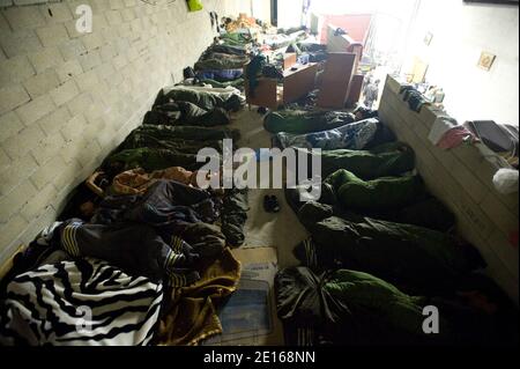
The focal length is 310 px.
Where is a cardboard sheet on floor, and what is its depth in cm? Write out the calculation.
Pixel: (252, 303)
Edges: (244, 344), (262, 248)
Span in the image = sqrt((262 - 244)^2 + (344 - 248)^2) = 98 px
Physical span: about 82.0 cm
Distance = focal length * physical span / span in the image = 310 * 82.0 / 98 = 259.4 cm
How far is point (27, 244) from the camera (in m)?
2.880
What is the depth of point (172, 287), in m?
2.628
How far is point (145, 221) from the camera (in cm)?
276.0
